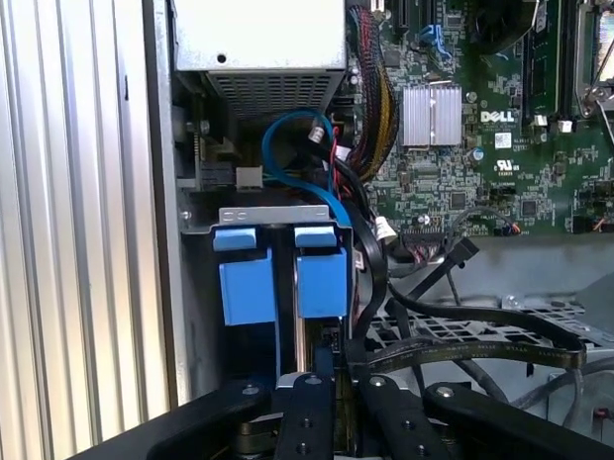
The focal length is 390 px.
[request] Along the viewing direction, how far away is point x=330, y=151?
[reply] 21.3 centimeters
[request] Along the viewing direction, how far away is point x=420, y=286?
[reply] 29.7 centimeters
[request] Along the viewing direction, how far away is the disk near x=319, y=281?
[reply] 16.1 centimeters
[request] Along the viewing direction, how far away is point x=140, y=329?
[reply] 31.2 centimeters
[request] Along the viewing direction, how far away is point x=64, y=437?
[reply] 31.3 centimeters
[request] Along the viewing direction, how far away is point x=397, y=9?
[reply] 28.1 centimeters
